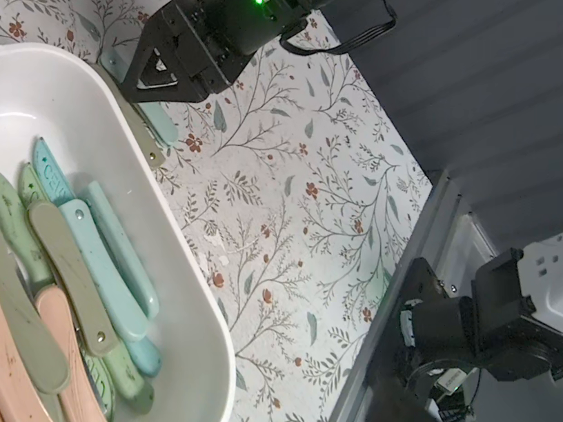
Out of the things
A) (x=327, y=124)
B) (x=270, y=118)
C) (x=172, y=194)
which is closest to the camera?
(x=172, y=194)

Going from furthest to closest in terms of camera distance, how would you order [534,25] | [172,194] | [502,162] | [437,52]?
1. [502,162]
2. [437,52]
3. [534,25]
4. [172,194]

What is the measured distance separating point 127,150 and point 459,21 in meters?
0.558

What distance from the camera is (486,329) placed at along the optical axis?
514mm

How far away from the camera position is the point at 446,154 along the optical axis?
807mm

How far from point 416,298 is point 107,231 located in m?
0.403

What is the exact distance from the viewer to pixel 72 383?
26.7 centimetres

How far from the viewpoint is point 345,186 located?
594mm

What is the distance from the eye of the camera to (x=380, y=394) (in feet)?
0.348

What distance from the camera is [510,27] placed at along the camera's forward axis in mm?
684

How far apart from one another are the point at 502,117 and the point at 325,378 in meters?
0.463

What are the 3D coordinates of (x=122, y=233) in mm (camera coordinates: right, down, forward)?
(-112, 16, 320)

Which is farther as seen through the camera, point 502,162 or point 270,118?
point 502,162

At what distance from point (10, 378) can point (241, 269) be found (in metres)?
0.226

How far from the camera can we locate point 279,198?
49.5 cm

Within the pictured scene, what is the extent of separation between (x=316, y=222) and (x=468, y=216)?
0.379 m

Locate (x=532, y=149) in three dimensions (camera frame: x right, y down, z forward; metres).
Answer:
(0.322, -0.086, 0.758)

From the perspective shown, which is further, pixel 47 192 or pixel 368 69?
pixel 368 69

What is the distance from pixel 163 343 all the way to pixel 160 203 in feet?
0.302

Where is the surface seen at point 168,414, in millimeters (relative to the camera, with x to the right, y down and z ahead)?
(-73, 119, 301)

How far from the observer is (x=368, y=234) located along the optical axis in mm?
598

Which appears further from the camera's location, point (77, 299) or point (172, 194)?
point (172, 194)

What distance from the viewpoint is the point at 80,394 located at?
0.876 ft
